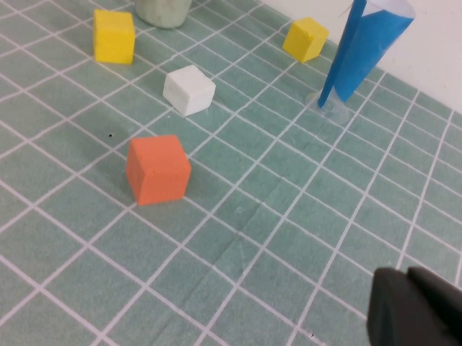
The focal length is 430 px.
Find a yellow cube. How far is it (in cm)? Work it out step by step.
Position in the image: (112, 27)
Endpoints: (93, 35), (134, 38)
Size in pixels = √((134 - 93)² + (38 - 35)²) = 41 px
Actual size ≈ 3.9 cm
Depth = focal length × actual size / size in pixels = 430 × 3.9 / 41 = 40.9 cm
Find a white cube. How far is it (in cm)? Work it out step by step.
Position in the image: (188, 89)
Endpoints: (171, 72), (206, 107)
Size in pixels = √((206 - 171)² + (107 - 72)²) = 49 px
Actual size ≈ 4.8 cm
Depth = focal length × actual size / size in pixels = 430 × 4.8 / 49 = 42.1 cm
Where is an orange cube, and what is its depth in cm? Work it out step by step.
Position in the image: (157, 163)
Endpoints: (153, 137), (163, 201)
Size in pixels = √((163 - 153)² + (201 - 137)²) = 65 px
Actual size ≈ 5.0 cm
Depth = focal length × actual size / size in pixels = 430 × 5.0 / 65 = 33.1 cm
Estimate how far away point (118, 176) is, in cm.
34.8
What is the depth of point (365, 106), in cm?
51.3
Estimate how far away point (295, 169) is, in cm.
40.8
